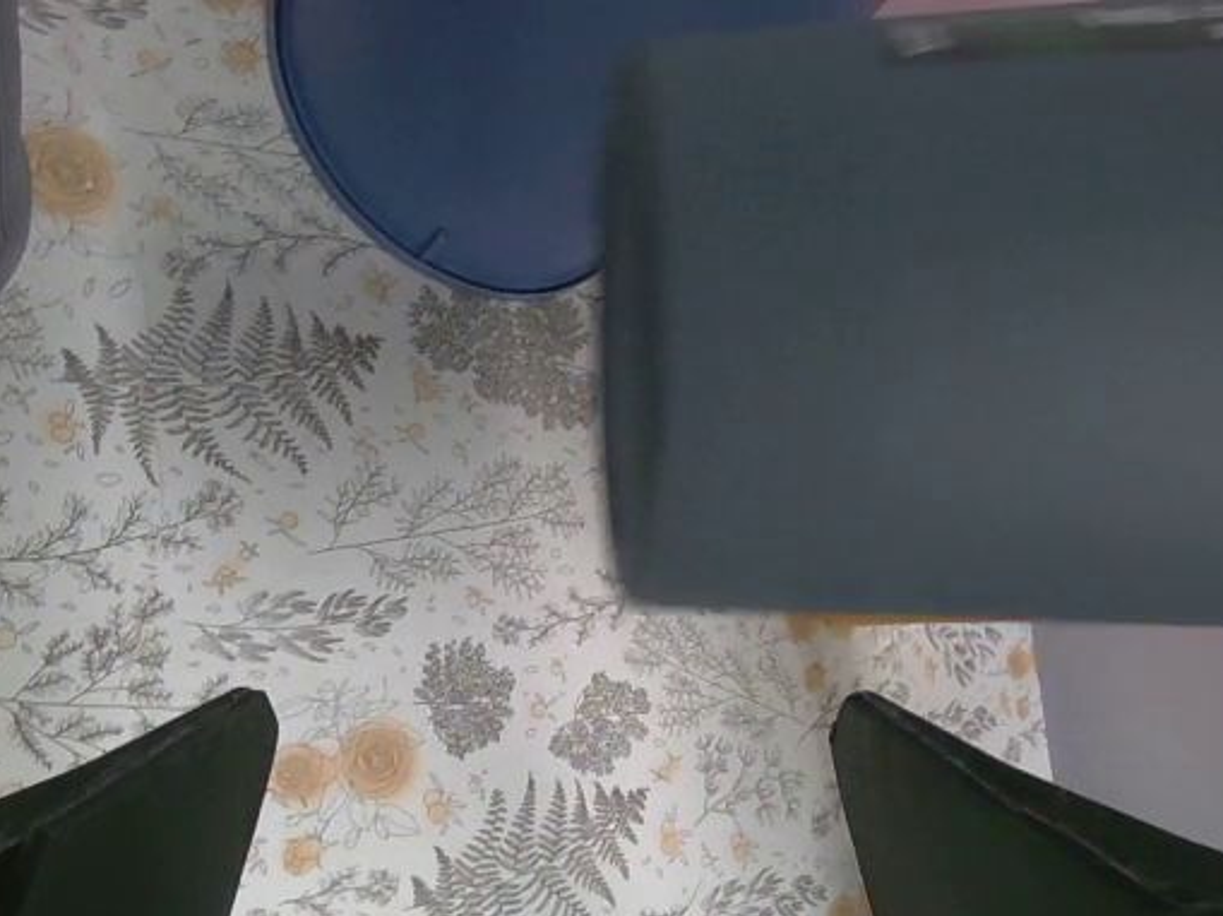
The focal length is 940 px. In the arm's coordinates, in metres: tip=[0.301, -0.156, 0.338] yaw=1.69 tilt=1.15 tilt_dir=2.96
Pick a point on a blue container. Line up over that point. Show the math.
Blue container: pixel (448, 119)
Spot straight below the gripper: (153, 739)
Gap right in the picture: about 0.087 m
Gap up in the picture: about 0.285 m
Picture right, in the arm's axes = (cos(yaw), sin(yaw)) = (cos(1.69), sin(1.69)) = (-0.119, 0.993)
Picture up, in the arm's axes = (-sin(yaw), cos(yaw)) = (-0.993, -0.119)
Move = gap right * picture right + gap up * picture up = 0.087 * (-0.119, 0.993) + 0.285 * (-0.993, -0.119) = (-0.293, 0.052) m
New position = tip + move = (0.301, -0.156) + (-0.293, 0.052) = (0.008, -0.104) m
Length of the move = sqrt((-0.293)^2 + 0.052^2) = 0.298 m
Lined up before moving (within 0.02 m)? 0.298 >= 0.02, so no
